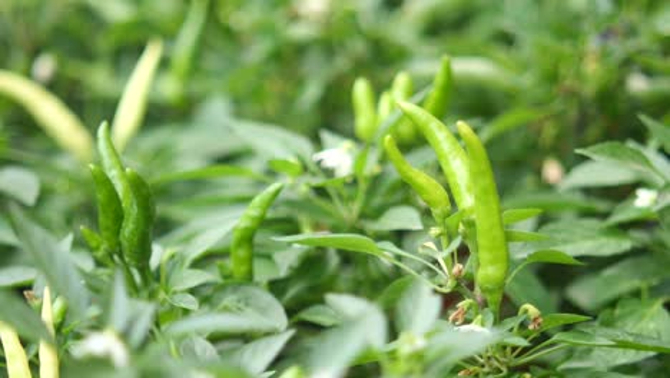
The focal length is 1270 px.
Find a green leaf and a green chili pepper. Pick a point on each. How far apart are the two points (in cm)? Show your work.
Green leaf: at (236, 314), depth ≈ 44.0 cm
Green chili pepper: at (487, 222), depth ≈ 43.9 cm
Offset in the image plane ≈ 9.3 cm
Depth offset = 44.0 - 43.9 = 0.1 cm
Straight-line distance = √(offset in the image plane² + depth offset²) = √(9.3² + 0.1²) = 9.3 cm
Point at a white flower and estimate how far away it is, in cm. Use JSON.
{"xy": [102, 348], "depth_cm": 36.6}
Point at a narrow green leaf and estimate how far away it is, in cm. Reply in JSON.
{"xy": [50, 261], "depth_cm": 38.8}
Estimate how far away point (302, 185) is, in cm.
55.7
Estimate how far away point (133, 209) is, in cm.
47.9
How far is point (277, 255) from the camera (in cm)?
52.3
